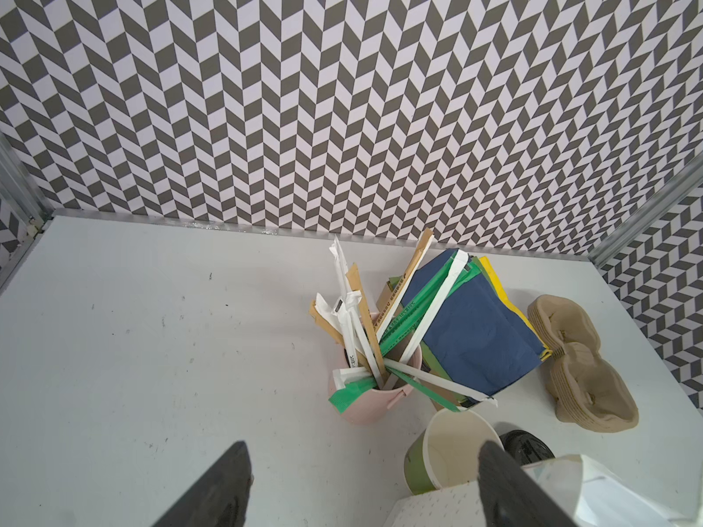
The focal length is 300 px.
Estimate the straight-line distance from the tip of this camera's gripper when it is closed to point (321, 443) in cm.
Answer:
31.0

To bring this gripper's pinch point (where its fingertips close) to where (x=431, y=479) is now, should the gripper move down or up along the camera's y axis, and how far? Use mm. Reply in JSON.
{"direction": "down", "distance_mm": 144}

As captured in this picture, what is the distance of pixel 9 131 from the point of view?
41.1 cm

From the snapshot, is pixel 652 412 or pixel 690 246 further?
pixel 690 246

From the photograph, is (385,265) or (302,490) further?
(385,265)

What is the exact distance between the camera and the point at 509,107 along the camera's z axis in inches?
18.87

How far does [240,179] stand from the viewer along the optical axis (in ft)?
1.631

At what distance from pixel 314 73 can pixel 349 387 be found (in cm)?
37.5

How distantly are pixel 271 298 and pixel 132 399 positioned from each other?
0.211 meters

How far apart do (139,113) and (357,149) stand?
311mm

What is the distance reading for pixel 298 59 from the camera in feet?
1.296

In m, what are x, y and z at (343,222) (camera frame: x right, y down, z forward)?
(-0.014, -0.073, 0.592)

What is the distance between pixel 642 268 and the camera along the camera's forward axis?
0.705m

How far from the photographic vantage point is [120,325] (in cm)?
39.4

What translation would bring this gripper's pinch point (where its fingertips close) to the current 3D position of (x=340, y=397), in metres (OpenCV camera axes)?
(-0.009, 0.046, 0.143)

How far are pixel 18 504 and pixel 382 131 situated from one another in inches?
23.15

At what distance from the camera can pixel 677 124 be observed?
544 millimetres

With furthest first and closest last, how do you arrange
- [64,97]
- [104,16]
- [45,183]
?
[45,183], [64,97], [104,16]

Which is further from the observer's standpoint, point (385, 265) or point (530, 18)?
point (385, 265)

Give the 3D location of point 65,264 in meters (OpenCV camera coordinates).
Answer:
(-0.417, 0.002, 0.432)

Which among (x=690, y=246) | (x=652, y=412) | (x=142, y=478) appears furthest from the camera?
(x=690, y=246)

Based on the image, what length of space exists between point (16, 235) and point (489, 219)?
0.821 metres

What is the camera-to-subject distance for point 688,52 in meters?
0.458

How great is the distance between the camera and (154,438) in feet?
1.060

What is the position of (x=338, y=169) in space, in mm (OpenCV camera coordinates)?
(-21, -147, 511)

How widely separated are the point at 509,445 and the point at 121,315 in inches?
21.99

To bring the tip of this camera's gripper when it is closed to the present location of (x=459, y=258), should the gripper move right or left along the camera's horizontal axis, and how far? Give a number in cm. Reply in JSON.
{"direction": "right", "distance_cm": 11.5}
